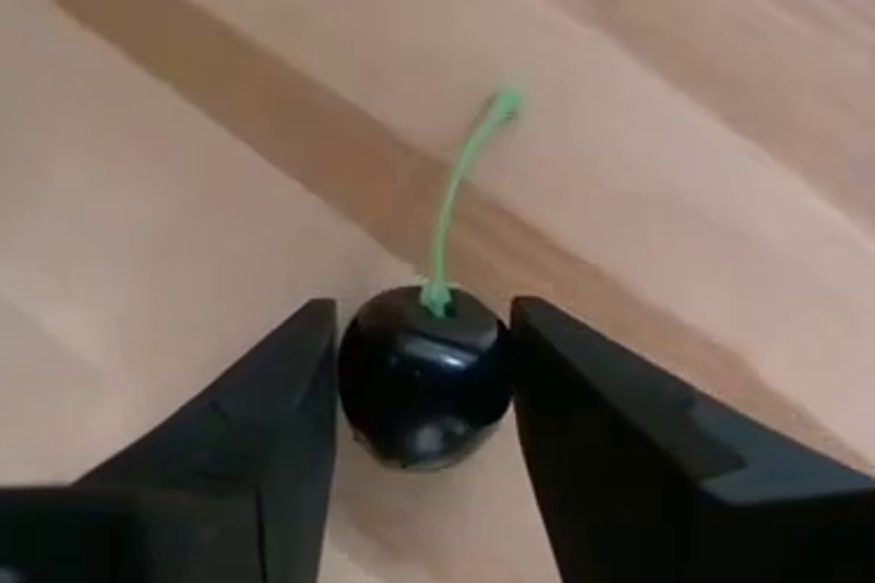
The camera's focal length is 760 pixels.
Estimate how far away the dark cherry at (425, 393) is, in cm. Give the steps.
Real span ≈ 2.1 cm
Edge pixels: (425, 311), (425, 469)
Span in the image = 469 − 311 = 158 px
Distance from the camera = focal length × real span / span in the image = 760 × 2.1 / 158 = 10.1 cm
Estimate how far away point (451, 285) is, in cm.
11.5
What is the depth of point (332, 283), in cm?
11.9
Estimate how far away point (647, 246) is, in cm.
11.4
